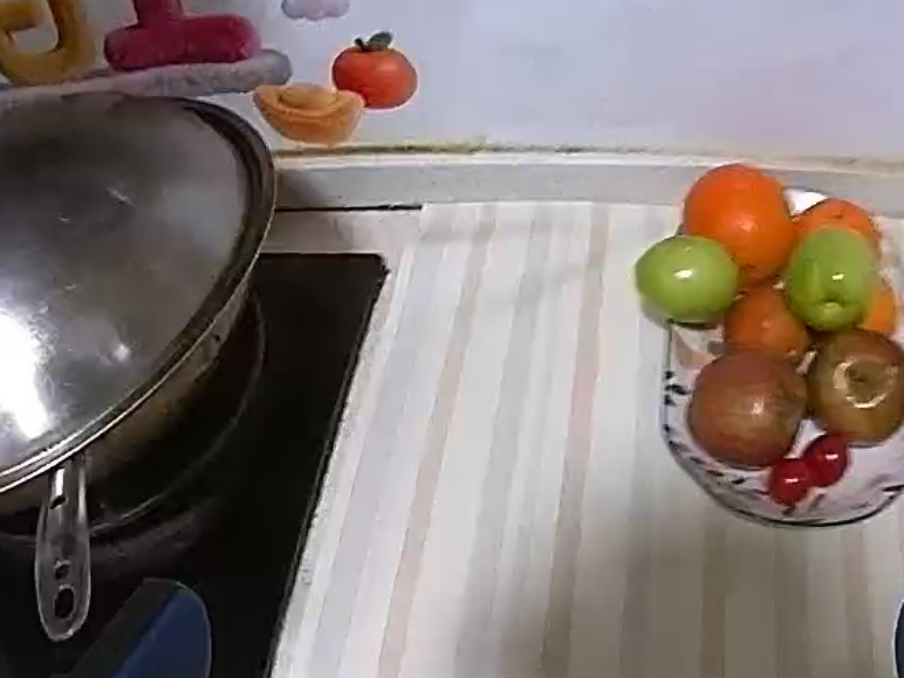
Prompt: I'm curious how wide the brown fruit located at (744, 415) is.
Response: Just about 0.060 m.

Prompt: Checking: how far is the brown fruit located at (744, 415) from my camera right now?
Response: Approximately 0.431 m.

